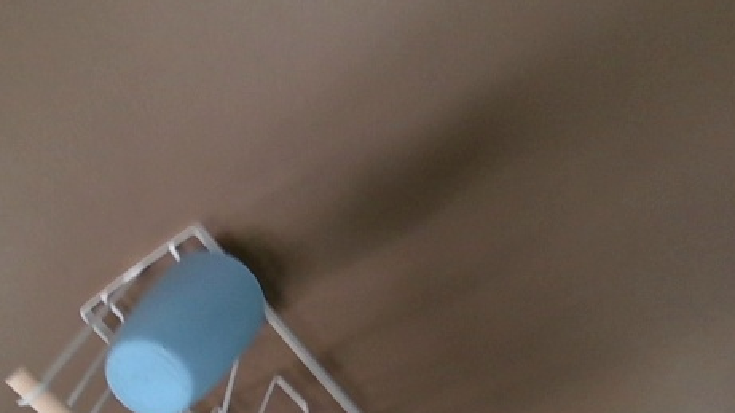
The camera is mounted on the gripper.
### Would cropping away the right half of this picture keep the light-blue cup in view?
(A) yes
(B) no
(A)

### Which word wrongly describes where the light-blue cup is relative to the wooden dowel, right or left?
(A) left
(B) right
(A)

